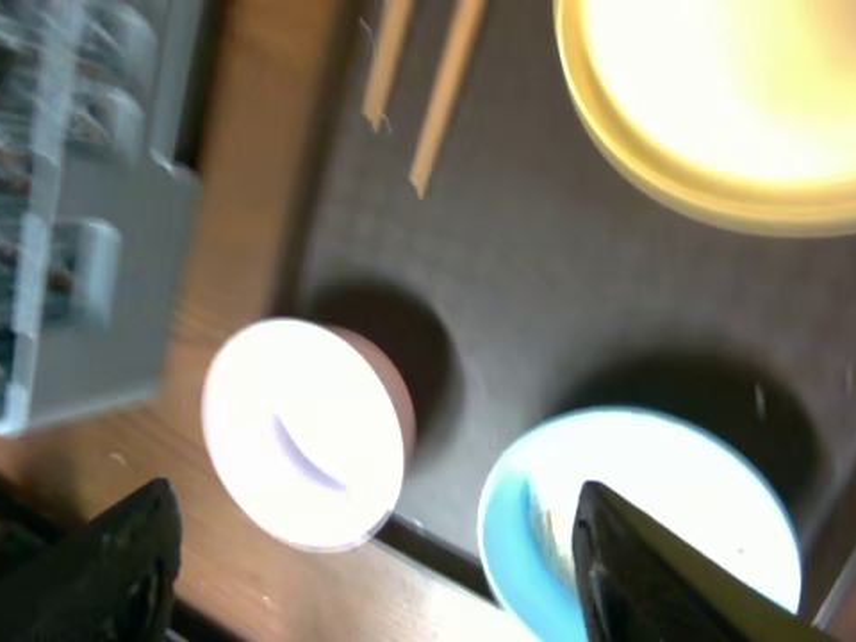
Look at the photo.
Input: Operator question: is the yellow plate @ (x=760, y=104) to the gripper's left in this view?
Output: nope
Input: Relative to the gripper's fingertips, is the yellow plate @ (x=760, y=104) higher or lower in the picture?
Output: The yellow plate @ (x=760, y=104) is higher in the picture.
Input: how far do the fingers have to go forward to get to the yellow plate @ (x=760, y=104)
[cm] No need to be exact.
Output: I'd say 18 cm.
